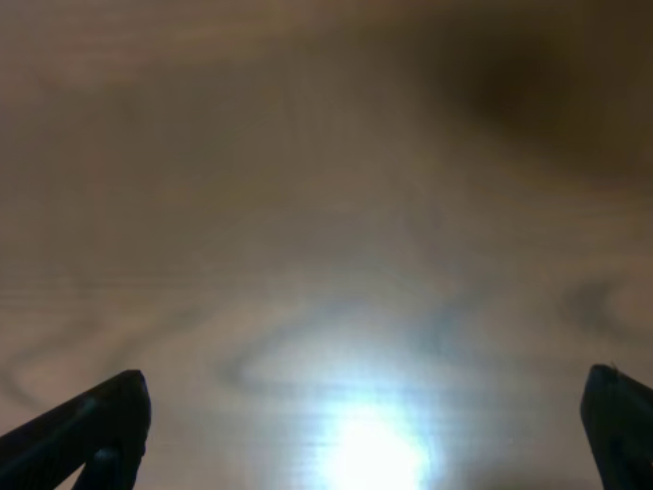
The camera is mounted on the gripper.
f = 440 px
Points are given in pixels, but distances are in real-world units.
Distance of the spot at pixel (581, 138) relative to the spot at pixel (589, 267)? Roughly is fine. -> 8cm.
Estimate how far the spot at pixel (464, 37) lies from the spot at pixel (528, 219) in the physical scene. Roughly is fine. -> 12cm.
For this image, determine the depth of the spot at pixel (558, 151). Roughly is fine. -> 26cm.
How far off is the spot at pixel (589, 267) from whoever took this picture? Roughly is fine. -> 25cm.
